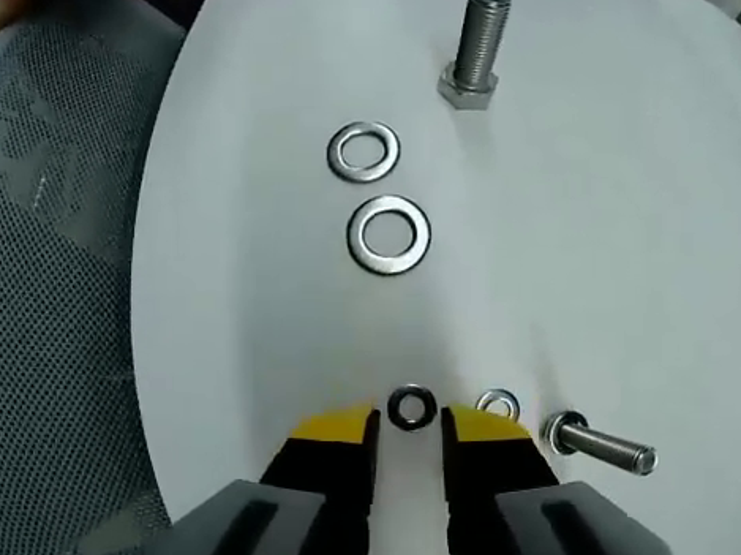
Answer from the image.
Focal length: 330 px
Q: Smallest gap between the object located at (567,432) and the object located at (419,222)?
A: about 87 mm
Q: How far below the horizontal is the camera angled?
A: about 75°
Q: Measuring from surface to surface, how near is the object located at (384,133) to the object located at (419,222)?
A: about 9 mm
